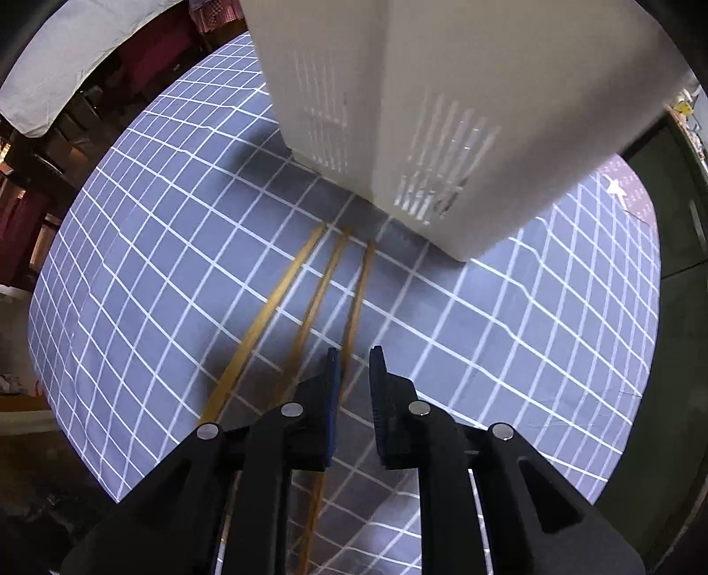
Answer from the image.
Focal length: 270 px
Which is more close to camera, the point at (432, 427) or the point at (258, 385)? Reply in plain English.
The point at (432, 427) is the nearer one.
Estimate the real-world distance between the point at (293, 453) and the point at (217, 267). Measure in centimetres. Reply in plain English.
Close to 12.0 cm.
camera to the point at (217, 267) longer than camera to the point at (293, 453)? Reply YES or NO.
YES
